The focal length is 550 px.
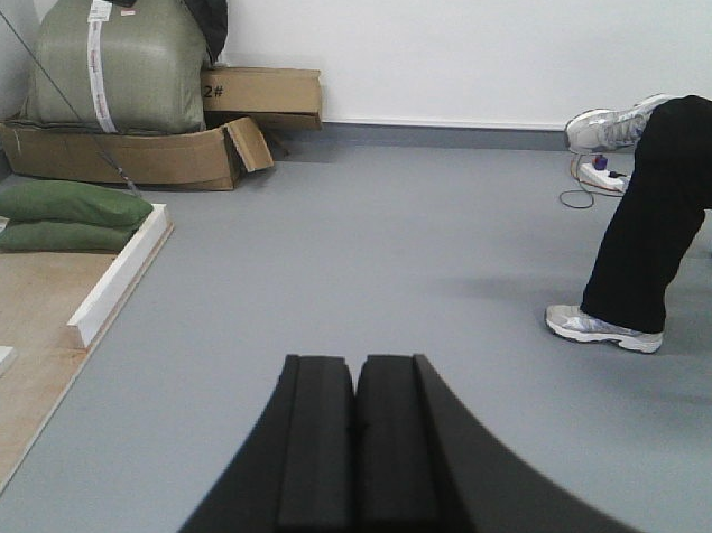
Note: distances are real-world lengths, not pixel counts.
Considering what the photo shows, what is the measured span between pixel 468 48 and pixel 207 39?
1.106 m

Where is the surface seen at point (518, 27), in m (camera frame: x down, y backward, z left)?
(-1.018, -2.349, -0.690)

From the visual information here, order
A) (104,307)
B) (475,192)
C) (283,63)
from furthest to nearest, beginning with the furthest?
(283,63) > (475,192) > (104,307)

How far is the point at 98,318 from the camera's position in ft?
4.864

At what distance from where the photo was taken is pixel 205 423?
1.259 metres

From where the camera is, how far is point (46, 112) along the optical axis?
200.9 centimetres

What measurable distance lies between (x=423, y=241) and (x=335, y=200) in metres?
0.438

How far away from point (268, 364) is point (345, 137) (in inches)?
61.26

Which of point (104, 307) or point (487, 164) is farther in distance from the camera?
point (487, 164)

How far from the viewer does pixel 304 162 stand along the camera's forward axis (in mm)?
2509

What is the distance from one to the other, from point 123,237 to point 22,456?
772mm

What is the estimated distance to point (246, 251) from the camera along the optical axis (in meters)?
1.872

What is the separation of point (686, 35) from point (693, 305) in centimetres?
132.8

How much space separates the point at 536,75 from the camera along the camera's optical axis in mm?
2465

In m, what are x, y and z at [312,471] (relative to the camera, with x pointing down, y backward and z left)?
(0.034, -0.093, 0.007)

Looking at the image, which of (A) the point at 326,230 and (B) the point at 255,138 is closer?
(A) the point at 326,230

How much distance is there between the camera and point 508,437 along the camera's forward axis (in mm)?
1242

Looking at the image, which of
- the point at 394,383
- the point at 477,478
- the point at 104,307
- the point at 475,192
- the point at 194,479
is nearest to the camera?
the point at 477,478

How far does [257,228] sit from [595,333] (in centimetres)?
115.5

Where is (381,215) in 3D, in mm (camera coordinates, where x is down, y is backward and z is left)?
(-193, -2101, -97)

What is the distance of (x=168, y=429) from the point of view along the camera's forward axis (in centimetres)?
124.2

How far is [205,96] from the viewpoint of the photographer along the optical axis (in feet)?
7.537
